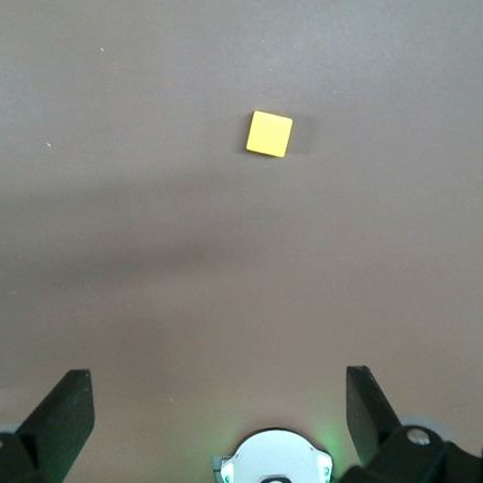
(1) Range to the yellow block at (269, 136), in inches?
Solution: 22.2 in
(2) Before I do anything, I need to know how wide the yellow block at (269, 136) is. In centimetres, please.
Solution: 4.9 cm
